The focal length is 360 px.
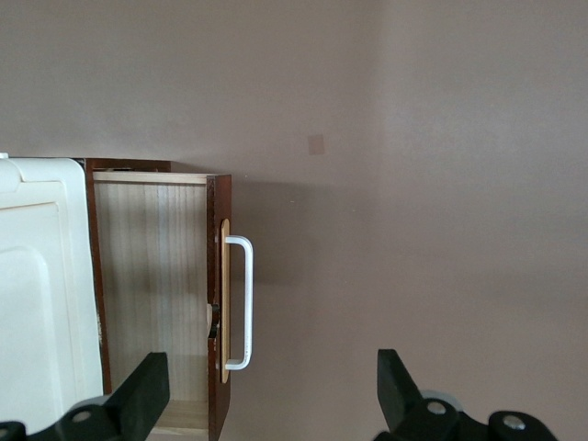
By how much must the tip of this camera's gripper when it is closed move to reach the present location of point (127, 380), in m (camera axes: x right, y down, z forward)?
(-0.047, 0.002, -0.040)

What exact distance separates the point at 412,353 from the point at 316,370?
6.45 inches

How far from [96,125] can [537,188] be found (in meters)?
0.688

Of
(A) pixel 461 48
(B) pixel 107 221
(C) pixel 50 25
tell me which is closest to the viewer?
(B) pixel 107 221

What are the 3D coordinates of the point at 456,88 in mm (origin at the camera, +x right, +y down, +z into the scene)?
(231, -199, 514)

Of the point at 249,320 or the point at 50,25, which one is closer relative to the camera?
the point at 249,320

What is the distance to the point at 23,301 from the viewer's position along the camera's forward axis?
0.961ft

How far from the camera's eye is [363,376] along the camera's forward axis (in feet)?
1.992

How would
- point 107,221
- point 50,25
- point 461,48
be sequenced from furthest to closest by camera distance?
point 50,25 > point 461,48 > point 107,221

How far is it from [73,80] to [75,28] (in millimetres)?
76

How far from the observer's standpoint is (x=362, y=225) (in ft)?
1.839

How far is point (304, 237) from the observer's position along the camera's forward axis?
570 mm

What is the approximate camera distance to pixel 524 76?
50.5cm

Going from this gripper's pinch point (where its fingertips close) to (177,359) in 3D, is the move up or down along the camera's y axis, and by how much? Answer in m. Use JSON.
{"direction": "down", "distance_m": 0.123}

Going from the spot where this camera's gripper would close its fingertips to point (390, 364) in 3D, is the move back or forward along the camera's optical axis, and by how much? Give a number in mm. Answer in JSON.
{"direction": "back", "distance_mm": 35}

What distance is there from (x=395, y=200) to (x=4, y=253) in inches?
18.60

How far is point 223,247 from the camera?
41.0cm

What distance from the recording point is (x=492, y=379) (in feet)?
1.941

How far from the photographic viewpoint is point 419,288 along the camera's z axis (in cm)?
57.2

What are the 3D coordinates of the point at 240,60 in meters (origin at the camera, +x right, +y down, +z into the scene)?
(-0.084, -0.247, 0.529)

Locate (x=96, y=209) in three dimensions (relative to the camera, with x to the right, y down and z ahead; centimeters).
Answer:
(-22.0, -1.8, 38.9)

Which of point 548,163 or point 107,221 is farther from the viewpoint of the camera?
point 548,163

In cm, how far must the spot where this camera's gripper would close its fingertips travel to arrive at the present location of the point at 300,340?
46.2

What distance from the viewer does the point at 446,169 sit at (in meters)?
0.536

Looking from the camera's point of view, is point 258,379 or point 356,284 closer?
point 356,284

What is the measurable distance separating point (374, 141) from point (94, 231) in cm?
39.2

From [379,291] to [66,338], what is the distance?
42.8 centimetres
